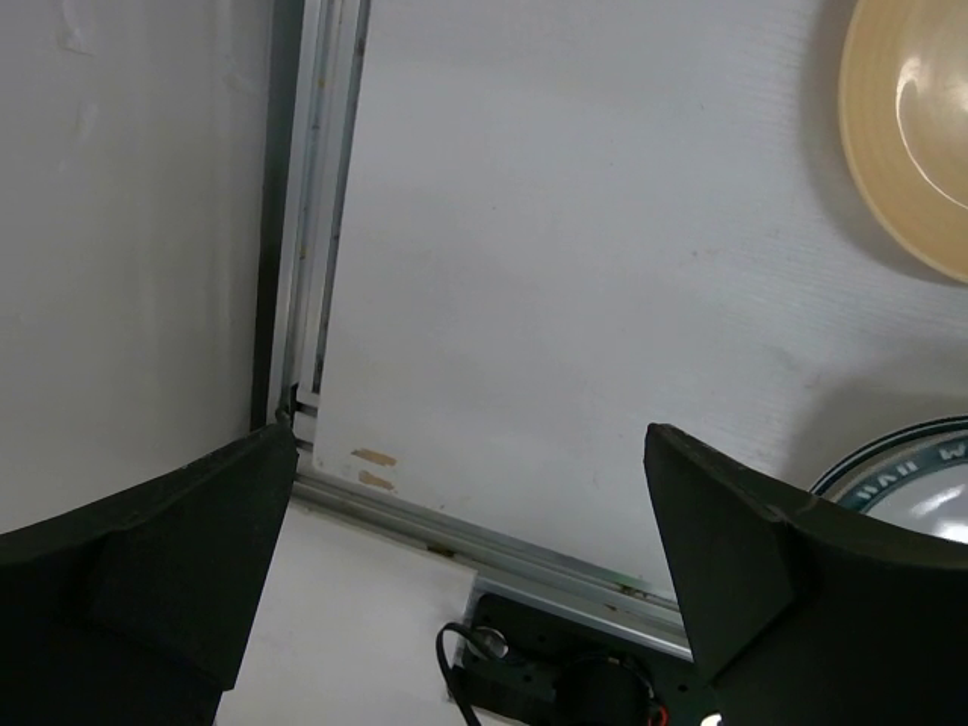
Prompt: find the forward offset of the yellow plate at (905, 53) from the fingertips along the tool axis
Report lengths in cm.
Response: approx. 18.7 centimeters

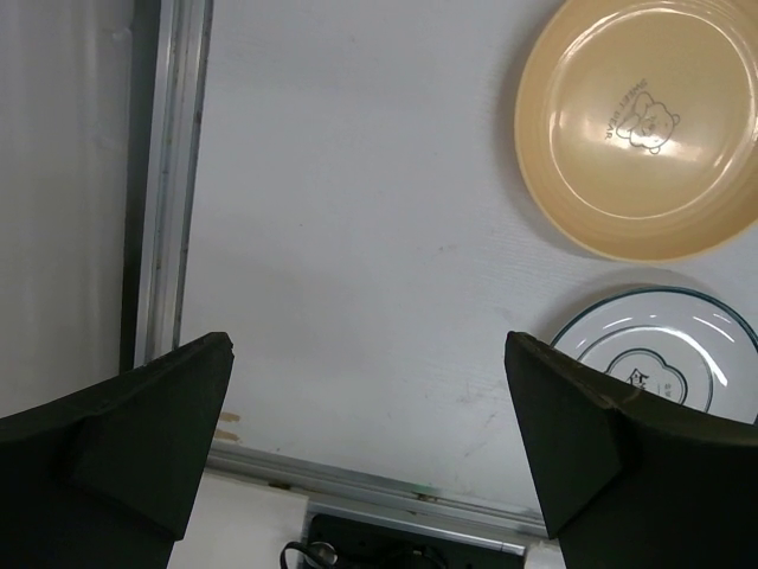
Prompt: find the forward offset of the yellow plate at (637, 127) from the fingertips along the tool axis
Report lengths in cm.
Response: approx. 21.5 centimeters

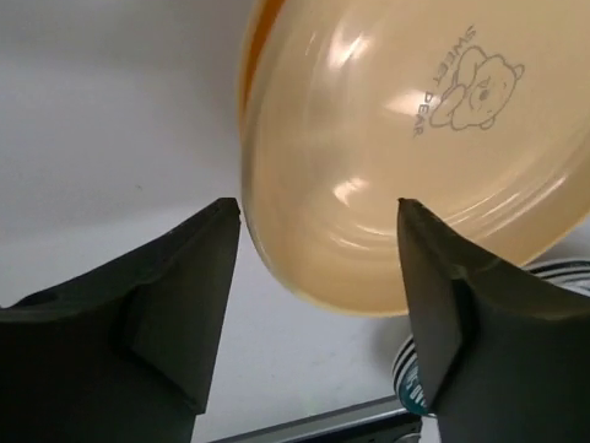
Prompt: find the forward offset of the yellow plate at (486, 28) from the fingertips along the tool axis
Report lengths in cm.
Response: approx. 6.2 centimeters

